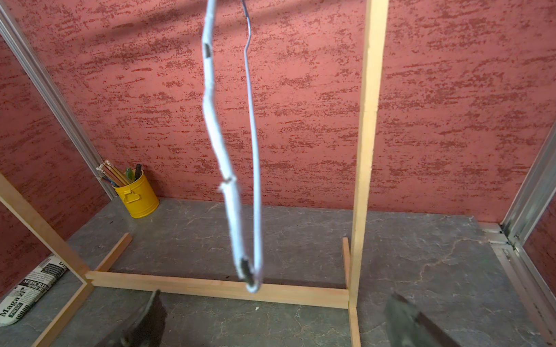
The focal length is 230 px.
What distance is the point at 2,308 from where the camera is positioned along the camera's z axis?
47.8 cm

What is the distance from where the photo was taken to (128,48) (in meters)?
0.54

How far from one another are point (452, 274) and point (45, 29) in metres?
1.07

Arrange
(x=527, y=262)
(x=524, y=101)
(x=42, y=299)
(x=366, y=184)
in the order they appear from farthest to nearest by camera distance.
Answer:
(x=42, y=299) > (x=527, y=262) > (x=524, y=101) > (x=366, y=184)

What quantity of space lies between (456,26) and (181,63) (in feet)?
1.72

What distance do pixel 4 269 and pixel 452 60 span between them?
1.12 meters

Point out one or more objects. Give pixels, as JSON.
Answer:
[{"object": "blue wire hanger", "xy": [232, 192]}]

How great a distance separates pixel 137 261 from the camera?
1.896ft

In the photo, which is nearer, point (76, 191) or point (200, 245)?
point (200, 245)

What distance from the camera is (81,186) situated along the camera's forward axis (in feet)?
2.50

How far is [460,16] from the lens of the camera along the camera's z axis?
0.37 m

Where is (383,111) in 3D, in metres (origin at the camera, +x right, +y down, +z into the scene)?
(0.210, -0.116, 0.471)

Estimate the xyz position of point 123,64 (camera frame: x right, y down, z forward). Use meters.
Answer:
(-0.386, -0.252, 0.566)

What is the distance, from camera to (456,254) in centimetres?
47.3

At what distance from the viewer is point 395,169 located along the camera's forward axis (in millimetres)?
530

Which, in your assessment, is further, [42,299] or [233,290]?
[42,299]

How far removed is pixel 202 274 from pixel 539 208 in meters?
0.71

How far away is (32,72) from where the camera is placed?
2.055 ft
